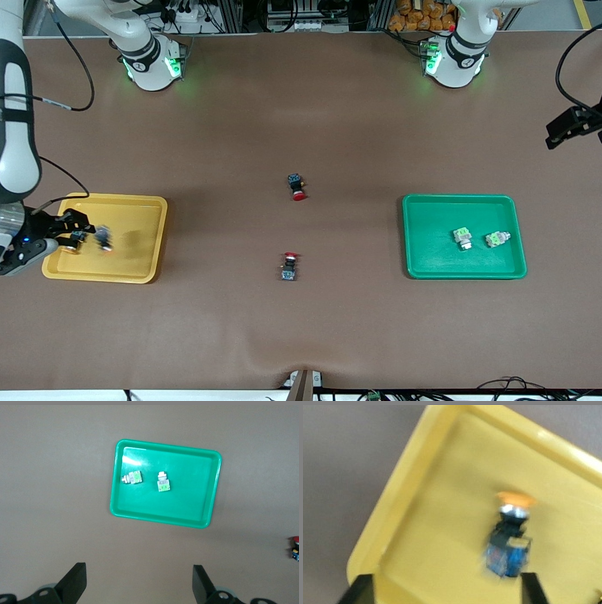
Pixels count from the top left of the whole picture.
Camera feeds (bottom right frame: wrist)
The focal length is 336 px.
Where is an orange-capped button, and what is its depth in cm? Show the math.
Position in the image: (508, 536)
Edges: (500, 576), (520, 494)
Size in the image = sqrt((520 - 500)^2 + (576 - 494)^2) = 84 px
Physical size ≈ 8.5 cm
Distance = focal length * physical size / size in the image = 336 * 8.5 / 84 = 34.0 cm
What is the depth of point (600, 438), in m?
0.32
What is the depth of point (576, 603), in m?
0.34
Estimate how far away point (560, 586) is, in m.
0.34
